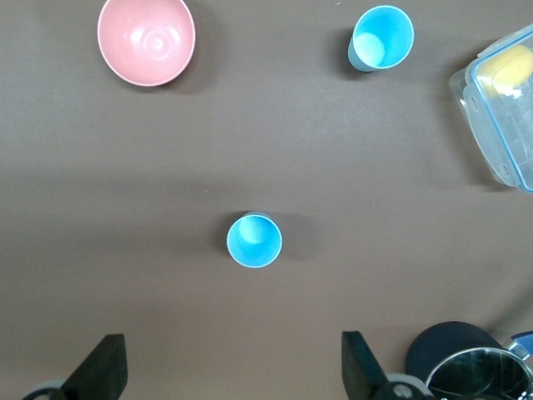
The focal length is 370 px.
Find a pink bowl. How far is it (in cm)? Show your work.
Location: (146, 31)
Edge pixels: (98, 33), (194, 33)
Apparent size = 194 - 98 = 96 px
Physical size ≈ 13.6 cm
Depth = focal length * physical size / apparent size = 370 * 13.6 / 96 = 52.4 cm
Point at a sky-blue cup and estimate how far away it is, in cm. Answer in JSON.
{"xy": [384, 33], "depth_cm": 52.1}
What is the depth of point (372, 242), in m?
0.598
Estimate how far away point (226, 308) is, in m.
0.625
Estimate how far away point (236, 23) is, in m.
0.544
